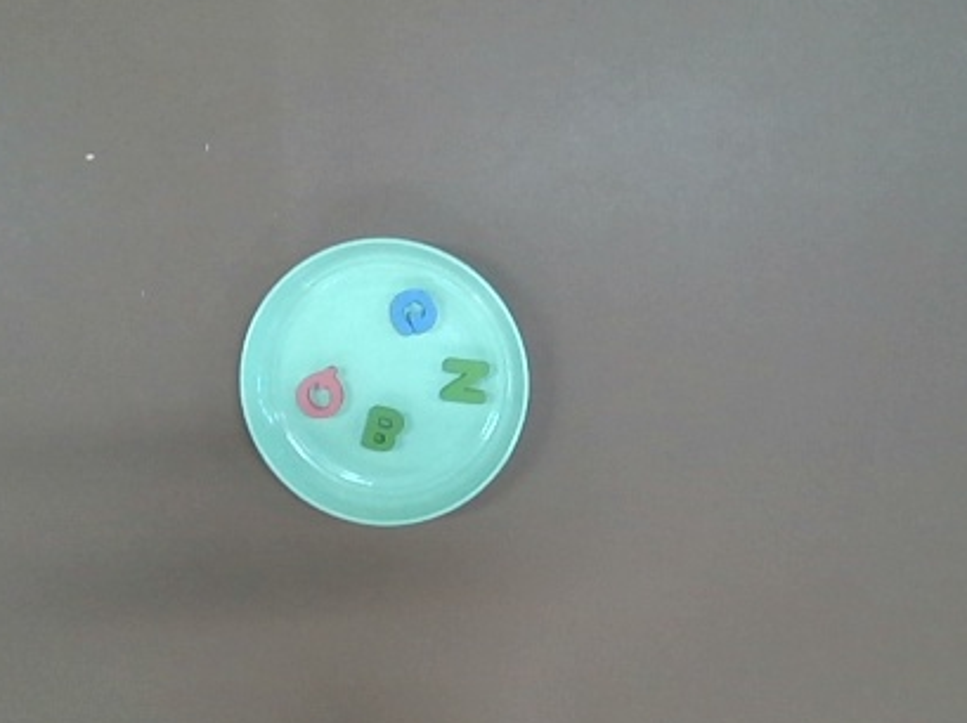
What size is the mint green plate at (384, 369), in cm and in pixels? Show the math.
Physical size ≈ 19.8 cm
Opposite edges: (385, 239), (385, 525)
Apparent size = 525 - 239 = 286 px
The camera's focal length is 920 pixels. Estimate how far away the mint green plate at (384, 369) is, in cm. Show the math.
Distance from the camera = focal length · physical size / apparent size = 920 · 19.8 / 286 = 63.7 cm
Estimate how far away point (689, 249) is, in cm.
62.8
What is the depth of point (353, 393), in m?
0.650
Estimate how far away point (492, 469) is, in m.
0.638
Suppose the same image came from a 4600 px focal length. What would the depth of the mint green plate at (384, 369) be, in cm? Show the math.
Distance from the camera = focal length · physical size / apparent size = 4600 · 19.8 / 286 = 318.5 cm
